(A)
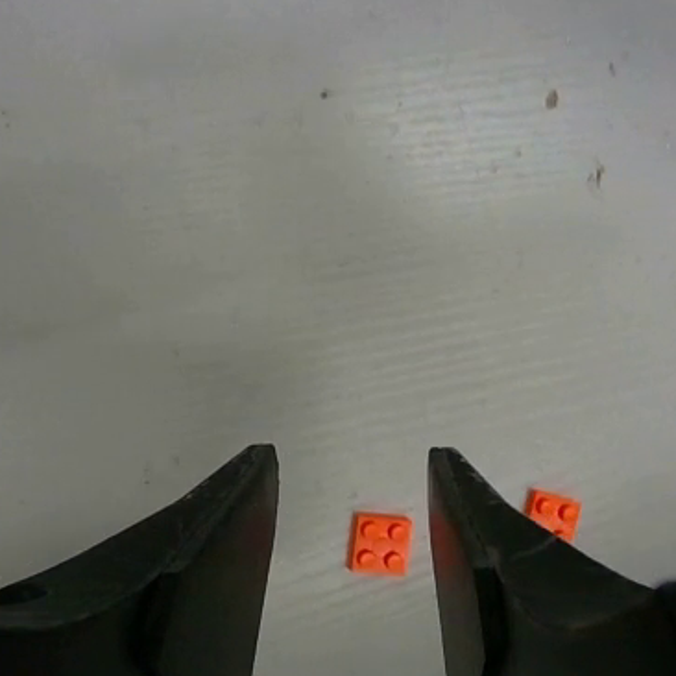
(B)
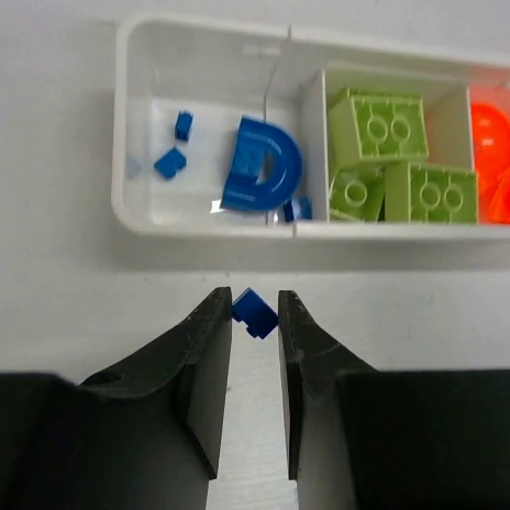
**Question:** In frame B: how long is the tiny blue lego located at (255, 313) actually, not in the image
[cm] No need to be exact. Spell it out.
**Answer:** two centimetres

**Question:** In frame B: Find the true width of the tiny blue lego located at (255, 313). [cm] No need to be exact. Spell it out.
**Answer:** one centimetre

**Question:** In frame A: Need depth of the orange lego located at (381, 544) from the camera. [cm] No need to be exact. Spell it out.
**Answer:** twenty centimetres

